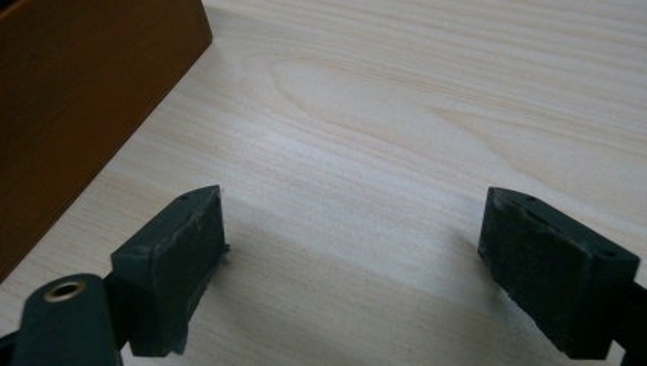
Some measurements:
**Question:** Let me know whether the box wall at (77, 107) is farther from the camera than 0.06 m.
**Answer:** yes

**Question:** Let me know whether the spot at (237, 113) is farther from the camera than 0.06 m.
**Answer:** yes

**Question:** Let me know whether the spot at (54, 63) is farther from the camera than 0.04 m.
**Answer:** yes

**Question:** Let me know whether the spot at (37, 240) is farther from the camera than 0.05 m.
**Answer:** yes

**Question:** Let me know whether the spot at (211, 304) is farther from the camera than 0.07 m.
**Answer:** yes

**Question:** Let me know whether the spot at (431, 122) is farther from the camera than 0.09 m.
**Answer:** yes

